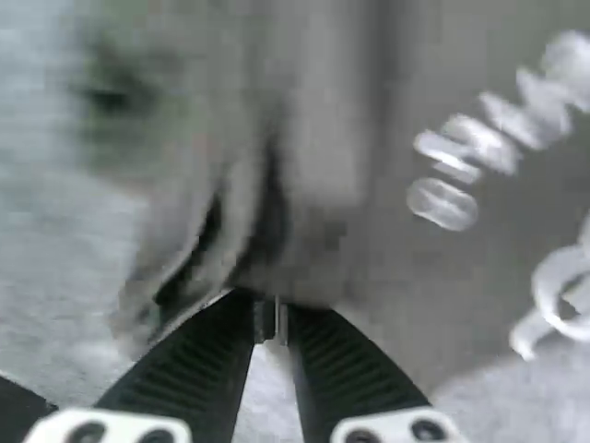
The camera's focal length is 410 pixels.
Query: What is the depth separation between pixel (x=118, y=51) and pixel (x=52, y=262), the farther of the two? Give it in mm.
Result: From the camera, pixel (x=52, y=262) is more distant than pixel (x=118, y=51) by 53 mm.
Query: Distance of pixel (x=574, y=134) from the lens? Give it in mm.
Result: In camera coordinates, pixel (x=574, y=134) has a depth of 117 mm.
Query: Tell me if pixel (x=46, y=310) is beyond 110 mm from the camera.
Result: Yes.
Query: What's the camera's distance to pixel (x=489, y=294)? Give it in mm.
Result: Pixel (x=489, y=294) lies at roughly 146 mm from the camera.
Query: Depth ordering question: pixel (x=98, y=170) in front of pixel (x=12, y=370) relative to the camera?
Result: Yes.
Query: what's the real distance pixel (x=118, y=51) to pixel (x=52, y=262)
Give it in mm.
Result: distance from pixel (x=118, y=51) to pixel (x=52, y=262) is roughly 97 mm
